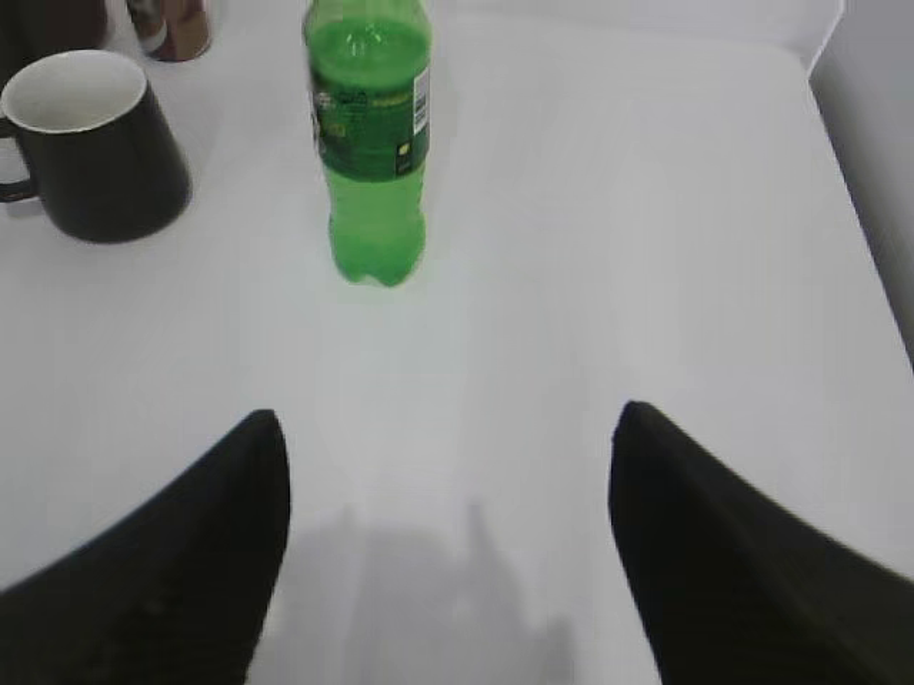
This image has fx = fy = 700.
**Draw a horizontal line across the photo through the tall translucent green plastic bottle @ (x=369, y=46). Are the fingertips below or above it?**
below

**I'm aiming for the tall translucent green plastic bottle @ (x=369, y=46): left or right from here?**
left

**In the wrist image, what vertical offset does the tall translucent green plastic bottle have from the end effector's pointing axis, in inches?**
up by 2.1

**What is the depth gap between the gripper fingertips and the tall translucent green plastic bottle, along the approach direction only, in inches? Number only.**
9.8

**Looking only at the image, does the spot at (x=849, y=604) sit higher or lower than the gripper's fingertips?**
lower

